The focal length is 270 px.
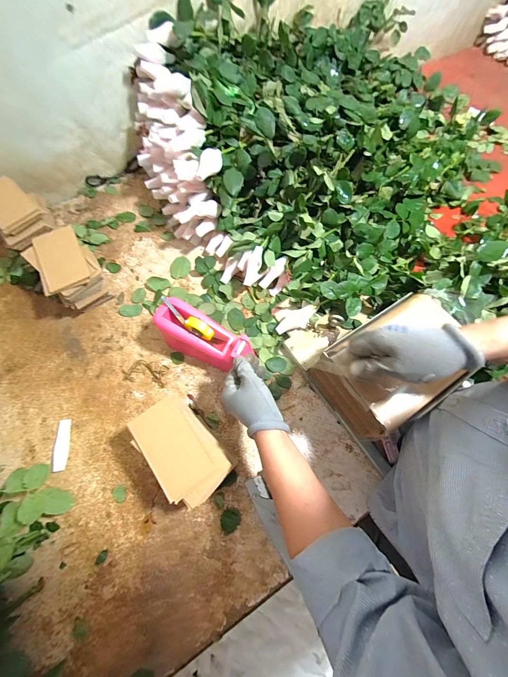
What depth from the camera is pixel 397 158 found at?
2.446 feet

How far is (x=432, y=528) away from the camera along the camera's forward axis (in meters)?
0.240

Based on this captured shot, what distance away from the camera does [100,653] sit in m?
0.402

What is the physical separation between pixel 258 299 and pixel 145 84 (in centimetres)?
52.8

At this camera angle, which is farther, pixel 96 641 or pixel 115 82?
pixel 115 82

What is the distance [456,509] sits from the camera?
0.710 feet

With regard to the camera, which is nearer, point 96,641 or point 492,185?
point 96,641

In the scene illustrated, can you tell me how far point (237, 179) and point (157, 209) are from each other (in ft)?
0.927

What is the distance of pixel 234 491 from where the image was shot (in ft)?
1.614

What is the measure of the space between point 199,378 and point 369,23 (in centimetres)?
106.4

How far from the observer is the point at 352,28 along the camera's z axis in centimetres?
72.3

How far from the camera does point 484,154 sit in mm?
828

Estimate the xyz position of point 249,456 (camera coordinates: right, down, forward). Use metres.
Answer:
(-0.008, 0.225, 0.516)

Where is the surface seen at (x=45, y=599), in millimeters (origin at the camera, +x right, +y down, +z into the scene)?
(-337, 421, 435)

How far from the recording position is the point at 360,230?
1.980 ft

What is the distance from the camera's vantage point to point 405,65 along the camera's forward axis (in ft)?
2.397

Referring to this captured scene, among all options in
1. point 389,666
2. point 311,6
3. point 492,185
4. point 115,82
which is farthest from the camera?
point 492,185

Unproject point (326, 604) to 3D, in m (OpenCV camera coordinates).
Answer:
(0.070, 0.256, 0.259)

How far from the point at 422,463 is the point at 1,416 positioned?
2.437ft

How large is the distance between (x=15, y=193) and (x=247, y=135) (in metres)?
0.509

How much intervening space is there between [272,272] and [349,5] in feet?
2.574

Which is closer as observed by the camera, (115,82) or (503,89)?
(115,82)

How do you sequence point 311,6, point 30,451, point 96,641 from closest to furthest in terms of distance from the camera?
point 96,641 < point 30,451 < point 311,6
